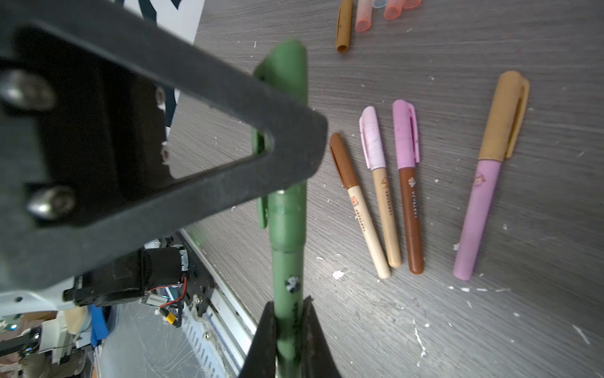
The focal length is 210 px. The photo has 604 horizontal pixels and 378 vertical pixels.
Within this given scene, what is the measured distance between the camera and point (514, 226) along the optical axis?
14.2 cm

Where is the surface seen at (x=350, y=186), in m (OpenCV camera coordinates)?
(0.059, -0.003, 0.205)

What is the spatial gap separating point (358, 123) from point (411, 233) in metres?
0.113

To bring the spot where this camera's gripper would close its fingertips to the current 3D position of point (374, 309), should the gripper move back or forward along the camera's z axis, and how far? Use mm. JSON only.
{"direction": "forward", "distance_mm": 95}

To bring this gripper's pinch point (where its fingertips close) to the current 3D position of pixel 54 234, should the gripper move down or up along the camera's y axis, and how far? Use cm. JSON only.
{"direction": "up", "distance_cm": 4.2}

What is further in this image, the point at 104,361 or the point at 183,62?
the point at 104,361

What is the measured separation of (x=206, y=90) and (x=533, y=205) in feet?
0.664

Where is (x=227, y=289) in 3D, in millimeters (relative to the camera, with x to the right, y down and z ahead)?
(-92, 139, 317)

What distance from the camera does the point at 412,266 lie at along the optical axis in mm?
169

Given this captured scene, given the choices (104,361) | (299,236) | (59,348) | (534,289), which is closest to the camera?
(299,236)

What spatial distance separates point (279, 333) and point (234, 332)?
0.868 ft

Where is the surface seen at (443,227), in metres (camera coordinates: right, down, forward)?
(0.121, 0.028, 0.166)

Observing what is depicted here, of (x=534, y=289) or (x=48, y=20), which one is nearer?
(x=48, y=20)

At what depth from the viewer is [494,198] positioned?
0.150 meters

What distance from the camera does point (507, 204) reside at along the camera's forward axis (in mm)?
146

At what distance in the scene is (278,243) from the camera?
6.8 centimetres

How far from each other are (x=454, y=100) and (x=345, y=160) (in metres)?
0.097

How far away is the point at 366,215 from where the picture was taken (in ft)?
0.641

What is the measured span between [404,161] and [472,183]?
0.049 m

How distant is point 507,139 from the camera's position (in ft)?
0.471

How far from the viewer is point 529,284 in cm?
13.5

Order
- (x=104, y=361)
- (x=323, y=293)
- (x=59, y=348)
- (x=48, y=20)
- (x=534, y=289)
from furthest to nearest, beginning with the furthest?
(x=59, y=348) → (x=104, y=361) → (x=323, y=293) → (x=534, y=289) → (x=48, y=20)

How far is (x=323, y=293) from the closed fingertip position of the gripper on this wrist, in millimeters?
142

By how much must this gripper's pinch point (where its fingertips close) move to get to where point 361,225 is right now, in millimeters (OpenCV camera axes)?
(68, -20, 102)

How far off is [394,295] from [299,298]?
0.144 m

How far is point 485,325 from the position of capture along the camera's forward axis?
0.145m

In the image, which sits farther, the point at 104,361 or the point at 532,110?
the point at 104,361
